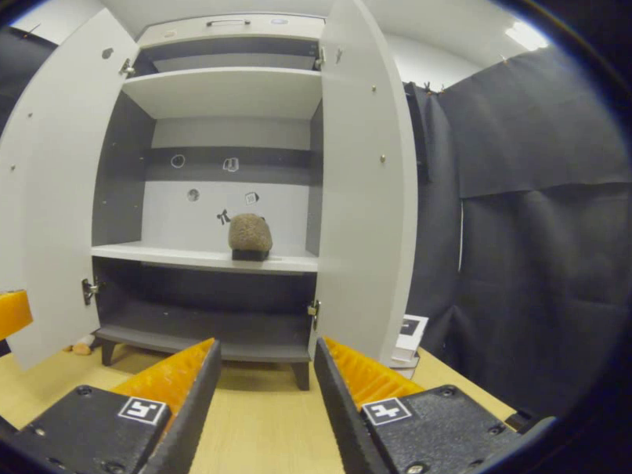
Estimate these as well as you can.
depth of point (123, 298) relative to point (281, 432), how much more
7.3 in
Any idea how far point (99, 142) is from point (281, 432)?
29.0 in
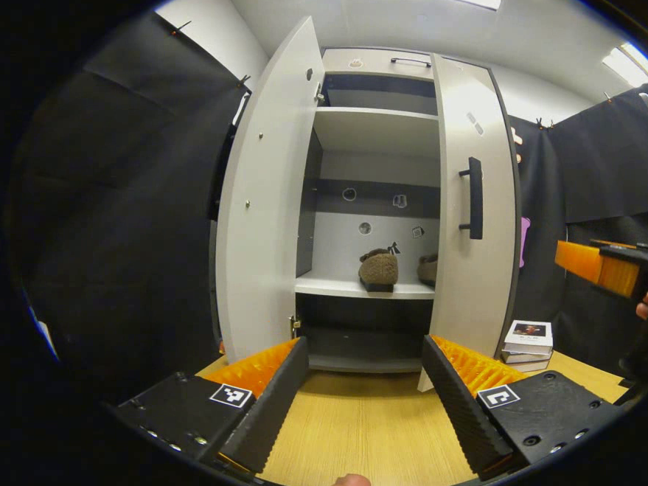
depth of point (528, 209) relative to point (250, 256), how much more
20.7 in
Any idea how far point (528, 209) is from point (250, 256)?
46.8 in
